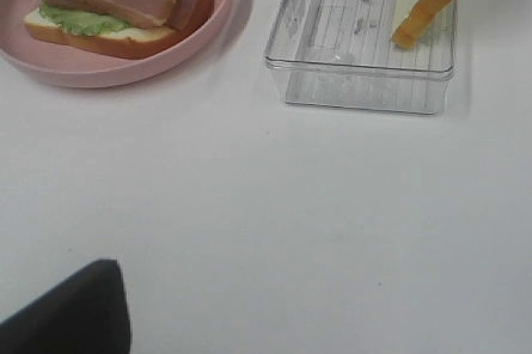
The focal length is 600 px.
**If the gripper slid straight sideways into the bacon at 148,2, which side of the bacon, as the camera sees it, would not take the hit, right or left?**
left

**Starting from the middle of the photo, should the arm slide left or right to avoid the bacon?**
right

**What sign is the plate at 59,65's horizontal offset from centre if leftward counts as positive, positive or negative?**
positive

